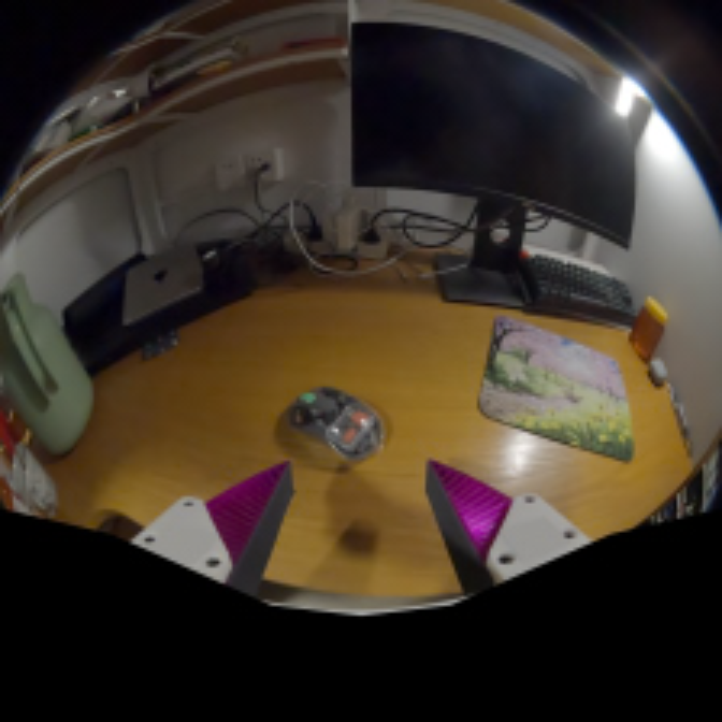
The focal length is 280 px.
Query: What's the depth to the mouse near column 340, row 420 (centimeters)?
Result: Depth: 25.7cm.
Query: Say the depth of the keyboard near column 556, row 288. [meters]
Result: About 0.410m from the camera.
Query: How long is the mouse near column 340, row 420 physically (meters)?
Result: Looks like 0.092m.
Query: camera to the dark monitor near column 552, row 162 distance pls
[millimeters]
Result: The camera is 272mm from the dark monitor near column 552, row 162.
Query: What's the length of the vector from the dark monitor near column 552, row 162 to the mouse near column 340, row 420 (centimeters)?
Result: The distance is about 48.7cm.
